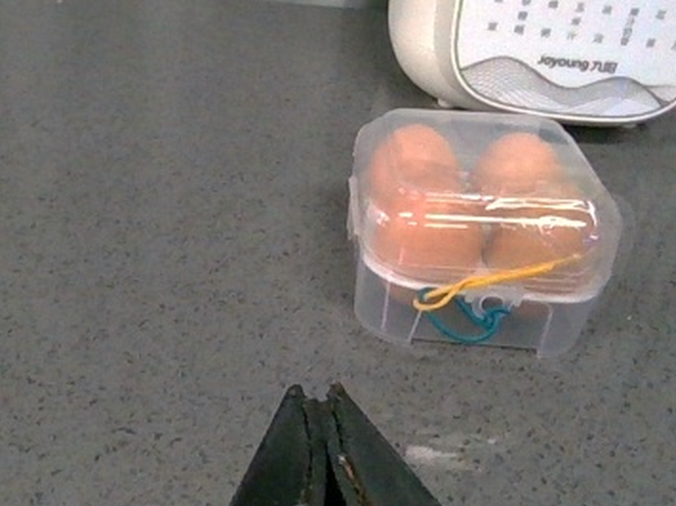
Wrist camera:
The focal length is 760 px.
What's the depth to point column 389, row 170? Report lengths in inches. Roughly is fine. 13 in
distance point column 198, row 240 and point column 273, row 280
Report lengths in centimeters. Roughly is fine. 5 cm
